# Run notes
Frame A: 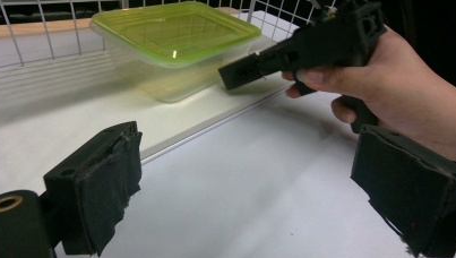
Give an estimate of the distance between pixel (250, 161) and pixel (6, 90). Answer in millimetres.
About 211 millimeters
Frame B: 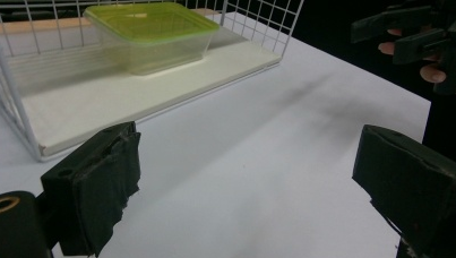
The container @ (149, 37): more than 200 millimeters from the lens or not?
Yep
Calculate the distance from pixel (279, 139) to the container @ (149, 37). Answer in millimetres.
About 185 millimeters
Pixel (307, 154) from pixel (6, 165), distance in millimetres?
About 277 millimeters
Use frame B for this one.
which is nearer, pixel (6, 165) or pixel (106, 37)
Pixel (6, 165)
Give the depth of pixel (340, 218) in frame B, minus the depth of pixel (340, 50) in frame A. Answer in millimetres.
35 millimeters
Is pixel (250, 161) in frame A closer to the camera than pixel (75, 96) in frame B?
Yep
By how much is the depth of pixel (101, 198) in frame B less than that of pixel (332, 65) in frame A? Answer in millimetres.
132 millimeters
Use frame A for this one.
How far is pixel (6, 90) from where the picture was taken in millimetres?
About 197 millimeters
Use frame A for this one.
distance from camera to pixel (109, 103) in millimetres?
About 210 millimeters
